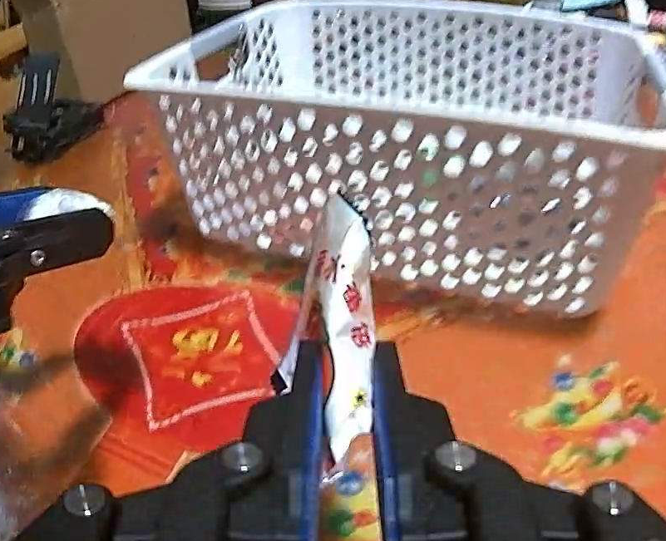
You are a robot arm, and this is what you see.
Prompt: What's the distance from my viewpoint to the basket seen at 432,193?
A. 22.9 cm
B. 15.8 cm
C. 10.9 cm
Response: A

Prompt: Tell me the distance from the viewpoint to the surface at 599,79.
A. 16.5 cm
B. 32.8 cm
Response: B

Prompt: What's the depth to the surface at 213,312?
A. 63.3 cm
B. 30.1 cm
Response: B

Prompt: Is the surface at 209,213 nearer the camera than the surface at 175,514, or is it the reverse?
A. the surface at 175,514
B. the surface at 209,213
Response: A

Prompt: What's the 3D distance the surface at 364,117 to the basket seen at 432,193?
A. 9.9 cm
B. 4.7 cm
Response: B

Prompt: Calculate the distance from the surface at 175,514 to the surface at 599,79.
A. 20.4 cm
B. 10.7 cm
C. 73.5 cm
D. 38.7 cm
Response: D

